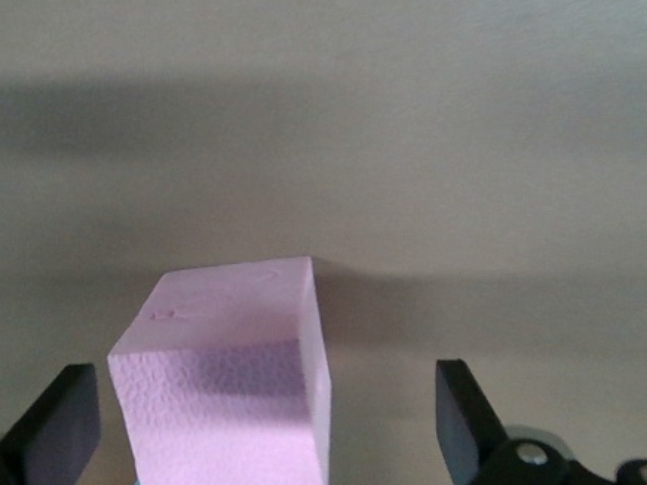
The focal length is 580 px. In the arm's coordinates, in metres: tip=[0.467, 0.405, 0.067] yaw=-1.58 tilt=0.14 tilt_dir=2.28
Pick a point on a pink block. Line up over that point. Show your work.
Pink block: pixel (229, 387)
Going straight down, the gripper lands at: (270, 360)
Error right in the picture ~ -0.012 m
Error up in the picture ~ -0.009 m
Picture right, in the arm's axes = (cos(yaw), sin(yaw)) = (cos(-1.58), sin(-1.58)) = (-0.009, -1.000)
Picture up, in the arm's axes = (-sin(yaw), cos(yaw)) = (1.000, -0.009)
Move = error right * picture right + error up * picture up = -0.012 * (-0.009, -1.000) + (-0.009) * (1.000, -0.009) = (-0.009, 0.012) m
Target = tip + move = (0.467, 0.405) + (-0.009, 0.012) = (0.458, 0.417) m
Length of the move = sqrt((-0.009)**2 + 0.012**2) = 0.015 m
Lined up before the move (within 0.02 m)? 0.015 < 0.02, so yes
